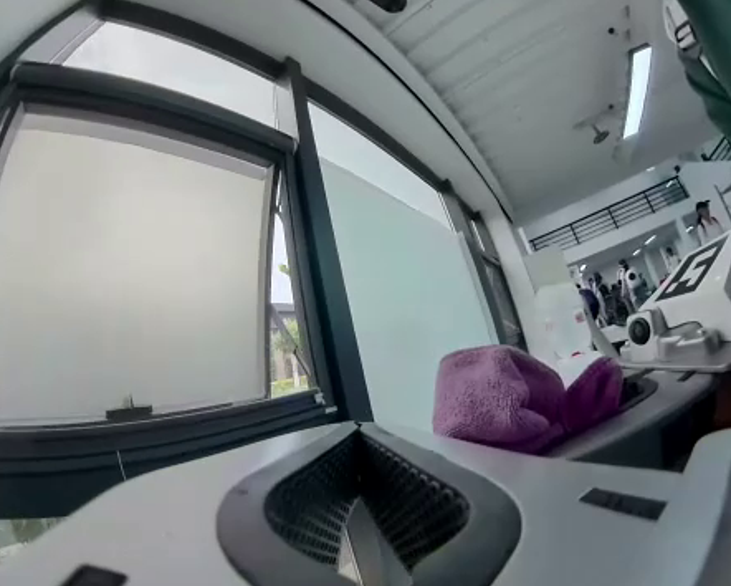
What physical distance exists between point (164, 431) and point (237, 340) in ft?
0.961

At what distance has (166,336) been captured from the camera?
0.447 metres

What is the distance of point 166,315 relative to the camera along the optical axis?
457mm

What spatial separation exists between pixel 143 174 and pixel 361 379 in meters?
0.737

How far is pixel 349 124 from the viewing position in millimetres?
1262

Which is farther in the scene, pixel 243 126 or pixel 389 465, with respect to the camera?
pixel 243 126

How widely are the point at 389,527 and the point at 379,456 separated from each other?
0.100ft

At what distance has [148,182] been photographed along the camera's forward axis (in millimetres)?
465

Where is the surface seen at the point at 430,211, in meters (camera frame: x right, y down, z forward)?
(0.488, -0.613, 1.800)

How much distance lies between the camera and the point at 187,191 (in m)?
0.545

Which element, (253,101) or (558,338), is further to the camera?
(558,338)

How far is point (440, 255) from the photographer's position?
59.60 inches

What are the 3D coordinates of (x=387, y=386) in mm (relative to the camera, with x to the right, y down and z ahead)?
(74, 302, 775)

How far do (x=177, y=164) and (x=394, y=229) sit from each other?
2.917ft

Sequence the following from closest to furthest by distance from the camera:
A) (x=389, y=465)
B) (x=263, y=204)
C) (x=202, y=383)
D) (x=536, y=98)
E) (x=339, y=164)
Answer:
(x=389, y=465) → (x=202, y=383) → (x=263, y=204) → (x=339, y=164) → (x=536, y=98)

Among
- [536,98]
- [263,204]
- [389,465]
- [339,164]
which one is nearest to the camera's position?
[389,465]

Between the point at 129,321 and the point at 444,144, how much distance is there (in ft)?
6.934

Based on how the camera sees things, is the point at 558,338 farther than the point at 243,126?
Yes

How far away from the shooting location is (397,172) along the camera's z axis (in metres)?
1.558

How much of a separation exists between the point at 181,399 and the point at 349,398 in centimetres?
37.0

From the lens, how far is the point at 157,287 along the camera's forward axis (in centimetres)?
45.5

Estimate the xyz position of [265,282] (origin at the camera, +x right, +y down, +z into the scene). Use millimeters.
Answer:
(-273, -31, 653)

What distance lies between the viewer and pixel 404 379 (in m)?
0.858
